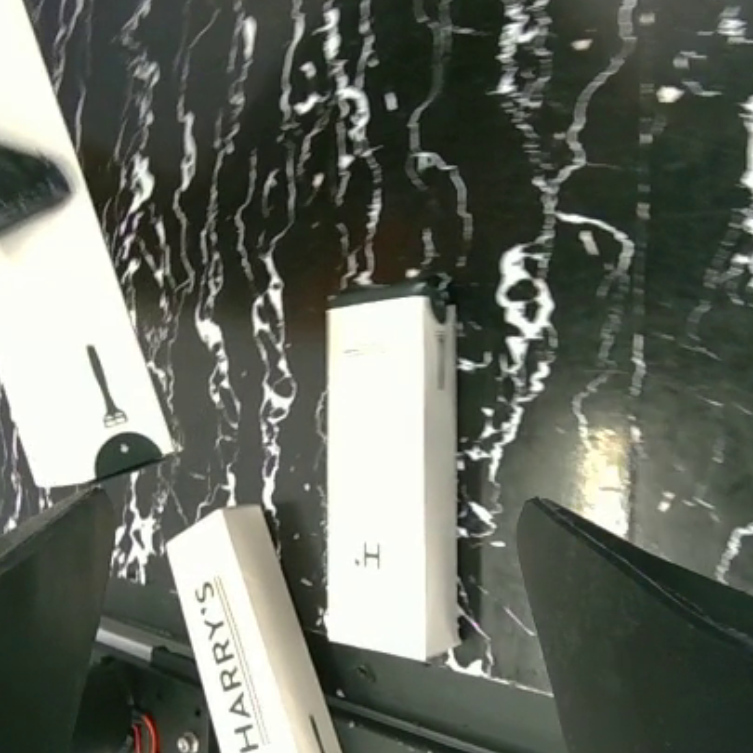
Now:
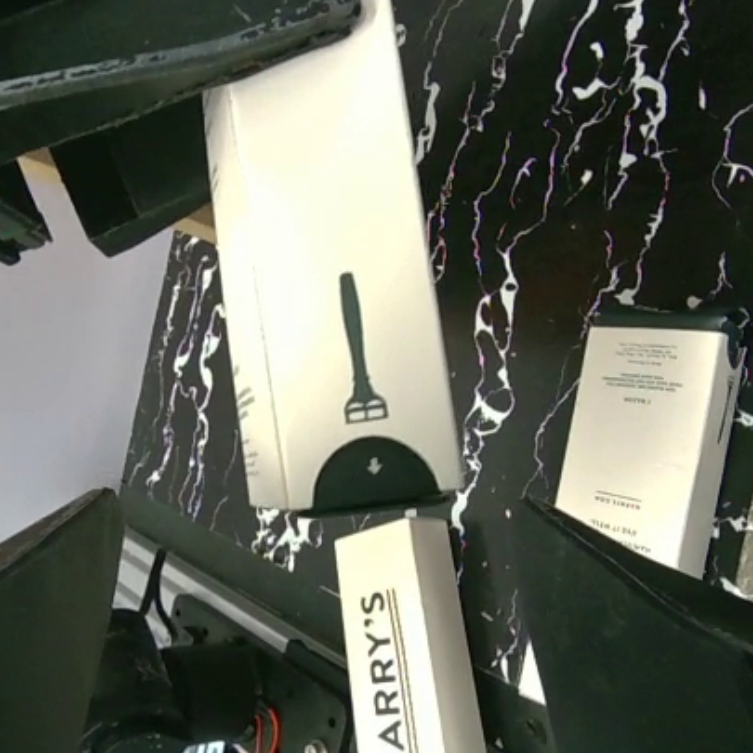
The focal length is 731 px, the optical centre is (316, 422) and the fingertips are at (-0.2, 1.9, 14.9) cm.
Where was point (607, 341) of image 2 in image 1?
[341, 319]
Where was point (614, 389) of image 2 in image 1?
[353, 359]
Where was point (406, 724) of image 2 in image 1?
[248, 693]
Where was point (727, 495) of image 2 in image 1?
[463, 431]
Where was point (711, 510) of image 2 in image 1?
[451, 447]
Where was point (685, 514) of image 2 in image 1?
[422, 454]
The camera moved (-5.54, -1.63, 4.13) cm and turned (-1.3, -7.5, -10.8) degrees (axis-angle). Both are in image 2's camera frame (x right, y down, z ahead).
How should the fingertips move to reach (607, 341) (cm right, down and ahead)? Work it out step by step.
Match in image 1: (341, 319)
Lens distortion: small
With the camera's turn undone = (341, 319) rotated by (1.3, 7.5, 10.8) degrees = (458, 316)
Disparity in x = 458 − 607 = -149 px
Pixels from centre = 458 − 316 = 142 px
Depth = (focal length × move right − pixels from centre × move ahead) ÷ disparity = (731 × (-5.54) − 142 × 4.13) ÷ (-149) = (-4049.74 − 586.46) ÷ (-149) = -4636.2 ÷ (-149) = 31.1 cm
Right of the camera = (x − centre x) × depth ÷ focal length = (607 − 316) × 31.1 ÷ 731 = 12.4 cm
Down from the camera = (y − centre y) × depth ÷ focal length = (341 − 422) × 31.1 ÷ 731 = -3.4 cm
From the fingertips = (right, down, depth) − fingertips = (12.4, -3.4, 31.1) − (-0.2, 1.9, 14.9) = (12.6, -5.3, 16.2) cm
If I closed now, would that point be between the fingertips? no
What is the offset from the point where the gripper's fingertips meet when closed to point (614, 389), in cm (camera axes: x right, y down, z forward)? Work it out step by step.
Match in image 1: (353, 359)
Lens distortion: small
With the camera's turn undone = (353, 359) rotated by (1.3, 7.5, 10.8) degrees = (463, 358)
Disparity in x = 463 − 614 = -151 px
Pixels from centre = 463 − 316 = 147 px
Depth = (focal length × move right − pixels from centre × move ahead) ÷ disparity = (731 × (-5.54) − 147 × 4.13) ÷ (-151) = (-4049.74 − 607.11) ÷ (-151) = -4656.85 ÷ (-151) = 30.8 cm
Right of the camera = (x − centre x) × depth ÷ focal length = (614 − 316) × 30.8 ÷ 731 = 12.6 cm
Down from the camera = (y − centre y) × depth ÷ focal length = (389 − 422) × 30.8 ÷ 731 = -1.4 cm
From the fingertips = (right, down, depth) − fingertips = (12.6, -1.4, 30.8) − (-0.2, 1.9, 14.9) = (12.8, -3.3, 15.9) cm
If I closed now, would that point be between the fingertips? no
